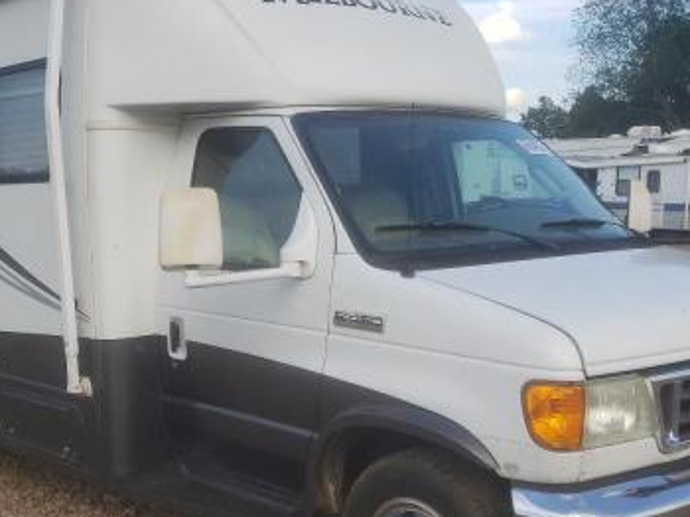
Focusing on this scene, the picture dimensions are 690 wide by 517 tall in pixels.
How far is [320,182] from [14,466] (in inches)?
143

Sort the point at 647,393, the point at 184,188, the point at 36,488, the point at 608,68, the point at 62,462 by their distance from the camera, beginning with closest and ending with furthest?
1. the point at 647,393
2. the point at 184,188
3. the point at 62,462
4. the point at 36,488
5. the point at 608,68

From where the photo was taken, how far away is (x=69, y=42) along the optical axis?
4.98 meters

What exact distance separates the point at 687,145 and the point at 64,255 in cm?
2656

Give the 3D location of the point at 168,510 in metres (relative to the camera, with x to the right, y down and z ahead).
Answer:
(-0.93, 1.32, 5.38)

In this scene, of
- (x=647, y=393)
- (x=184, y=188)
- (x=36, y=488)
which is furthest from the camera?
(x=36, y=488)

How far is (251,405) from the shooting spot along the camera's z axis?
4.65 m

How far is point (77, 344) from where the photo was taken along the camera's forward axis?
16.5 feet

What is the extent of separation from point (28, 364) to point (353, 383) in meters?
2.17

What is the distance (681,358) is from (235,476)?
82.6 inches

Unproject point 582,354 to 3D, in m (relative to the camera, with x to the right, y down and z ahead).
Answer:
(0.80, 0.33, 3.57)

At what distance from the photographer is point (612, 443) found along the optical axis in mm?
3688

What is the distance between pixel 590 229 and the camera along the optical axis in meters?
4.91

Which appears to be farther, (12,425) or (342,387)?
(12,425)

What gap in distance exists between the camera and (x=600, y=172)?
96.6 feet

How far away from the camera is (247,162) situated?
475 centimetres

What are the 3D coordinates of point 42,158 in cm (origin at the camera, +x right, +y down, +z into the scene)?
(-158, -52, 533)

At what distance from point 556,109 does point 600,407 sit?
208 feet

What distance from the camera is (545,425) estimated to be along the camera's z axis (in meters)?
3.60

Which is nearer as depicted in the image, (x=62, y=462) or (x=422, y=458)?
(x=422, y=458)

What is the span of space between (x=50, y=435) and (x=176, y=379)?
891 millimetres

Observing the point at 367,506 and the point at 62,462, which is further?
the point at 62,462

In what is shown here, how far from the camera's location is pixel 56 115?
4877 mm
